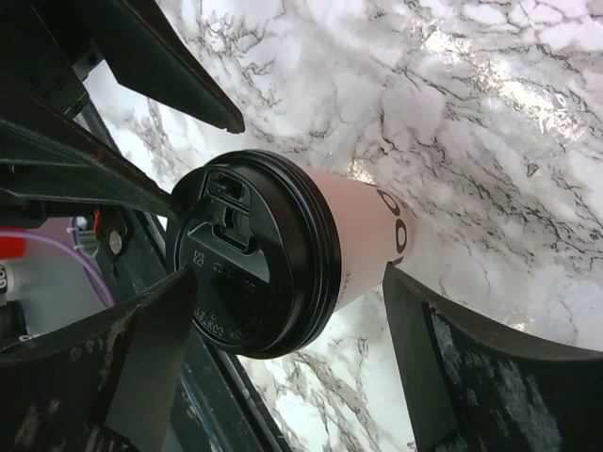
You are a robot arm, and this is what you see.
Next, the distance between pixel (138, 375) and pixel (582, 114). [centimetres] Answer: 21.1 centimetres
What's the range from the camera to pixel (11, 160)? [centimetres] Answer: 13.9 centimetres
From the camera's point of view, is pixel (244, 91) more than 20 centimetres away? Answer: yes
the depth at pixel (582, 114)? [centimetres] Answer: 17.2 centimetres
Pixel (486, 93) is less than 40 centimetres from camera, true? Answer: yes
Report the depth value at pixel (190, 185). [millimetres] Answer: 158 millimetres
